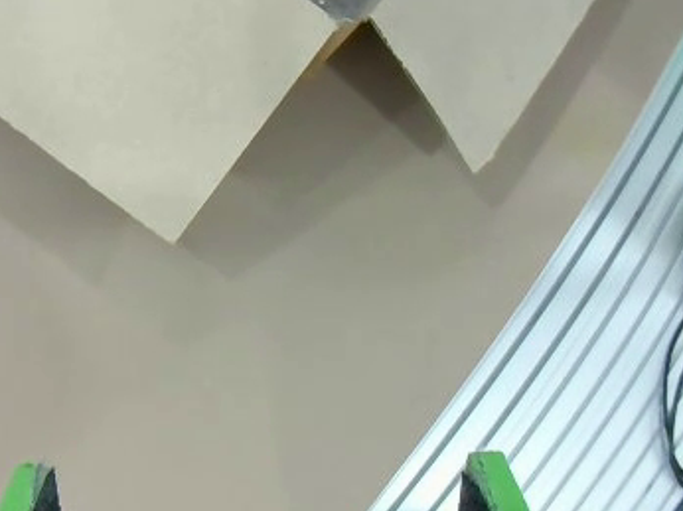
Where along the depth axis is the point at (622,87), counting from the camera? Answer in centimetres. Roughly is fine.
45 centimetres

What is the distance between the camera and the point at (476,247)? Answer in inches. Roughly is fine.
17 inches

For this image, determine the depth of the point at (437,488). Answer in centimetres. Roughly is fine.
57 centimetres

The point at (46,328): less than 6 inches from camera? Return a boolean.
false

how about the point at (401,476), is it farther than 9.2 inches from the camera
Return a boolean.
true

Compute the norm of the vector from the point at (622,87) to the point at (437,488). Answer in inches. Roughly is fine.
14 inches

